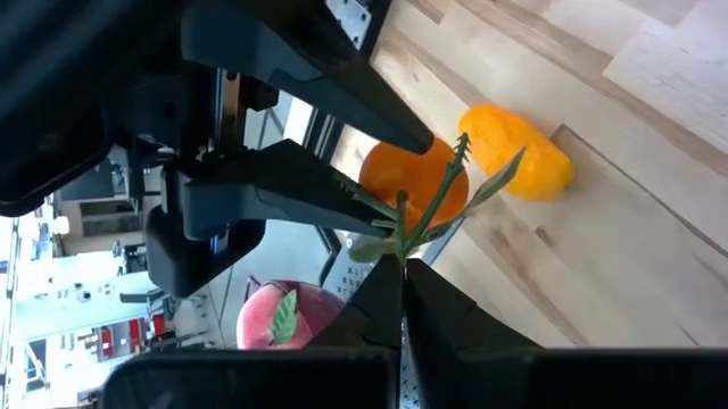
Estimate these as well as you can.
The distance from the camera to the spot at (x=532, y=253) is 13.2 in.
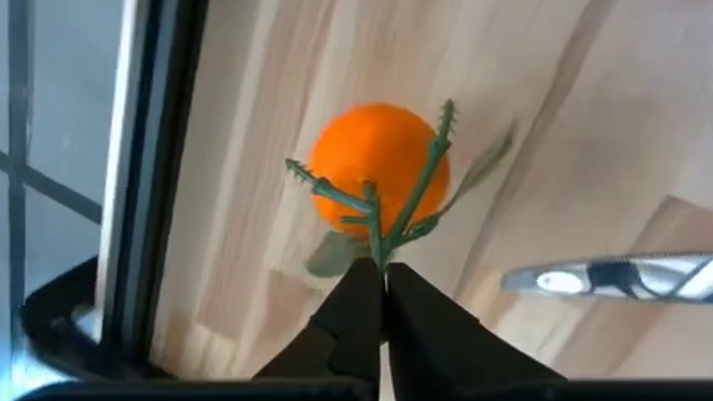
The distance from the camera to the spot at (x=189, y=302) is 9.9 in.
